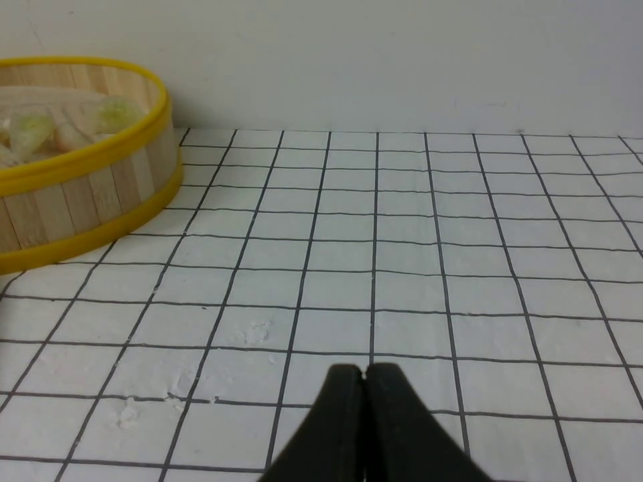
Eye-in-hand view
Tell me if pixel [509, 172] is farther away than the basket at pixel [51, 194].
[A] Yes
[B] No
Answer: [A] Yes
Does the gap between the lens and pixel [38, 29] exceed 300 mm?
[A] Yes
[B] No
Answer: [A] Yes
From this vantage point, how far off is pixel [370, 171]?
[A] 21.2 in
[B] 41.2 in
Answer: [A] 21.2 in
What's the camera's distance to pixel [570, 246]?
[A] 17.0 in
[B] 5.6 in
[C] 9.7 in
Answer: [A] 17.0 in
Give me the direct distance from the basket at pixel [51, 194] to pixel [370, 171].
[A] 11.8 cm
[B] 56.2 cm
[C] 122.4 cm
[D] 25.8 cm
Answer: [D] 25.8 cm
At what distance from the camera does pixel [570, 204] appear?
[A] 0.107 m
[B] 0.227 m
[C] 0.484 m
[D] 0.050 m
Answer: [C] 0.484 m
